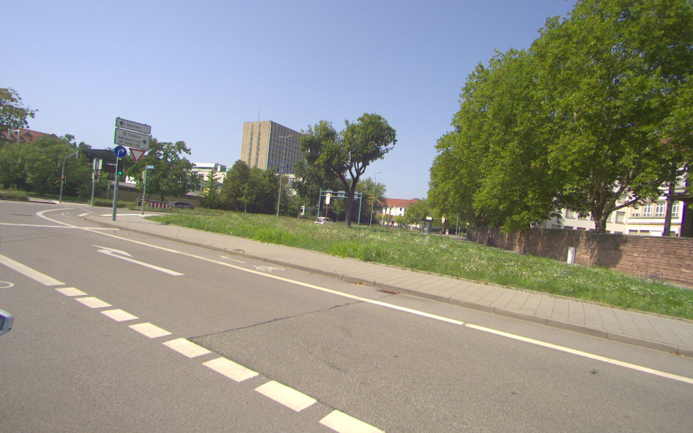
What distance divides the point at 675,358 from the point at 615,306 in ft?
10.9

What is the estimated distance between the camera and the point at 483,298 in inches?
340

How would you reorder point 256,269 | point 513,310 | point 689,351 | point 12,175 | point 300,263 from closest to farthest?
point 689,351 < point 513,310 < point 256,269 < point 300,263 < point 12,175

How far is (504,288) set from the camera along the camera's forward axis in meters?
10.3

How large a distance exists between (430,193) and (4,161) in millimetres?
57412

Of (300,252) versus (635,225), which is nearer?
(300,252)

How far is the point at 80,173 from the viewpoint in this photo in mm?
48043

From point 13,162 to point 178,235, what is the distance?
45.8m

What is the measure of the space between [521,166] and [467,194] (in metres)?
19.6

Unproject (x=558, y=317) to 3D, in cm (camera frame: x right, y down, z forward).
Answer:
(445, 186, 752)

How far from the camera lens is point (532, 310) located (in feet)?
25.8

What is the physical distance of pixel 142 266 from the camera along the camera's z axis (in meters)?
8.03

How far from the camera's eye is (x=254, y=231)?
17183 millimetres

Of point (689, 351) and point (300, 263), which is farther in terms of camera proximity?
point (300, 263)

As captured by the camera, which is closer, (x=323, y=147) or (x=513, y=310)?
(x=513, y=310)

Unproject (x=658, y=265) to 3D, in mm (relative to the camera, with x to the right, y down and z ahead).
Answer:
(16406, 1973, 18841)

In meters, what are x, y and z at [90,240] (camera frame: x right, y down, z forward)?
(-8.27, 0.45, 11.45)

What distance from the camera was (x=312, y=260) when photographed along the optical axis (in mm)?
12006

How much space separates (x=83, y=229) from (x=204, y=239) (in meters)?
4.85

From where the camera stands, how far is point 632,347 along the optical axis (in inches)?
249

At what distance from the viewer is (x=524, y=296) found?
30.7 ft

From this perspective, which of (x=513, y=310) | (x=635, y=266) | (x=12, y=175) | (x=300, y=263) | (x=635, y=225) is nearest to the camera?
(x=513, y=310)

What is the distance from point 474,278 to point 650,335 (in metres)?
4.65
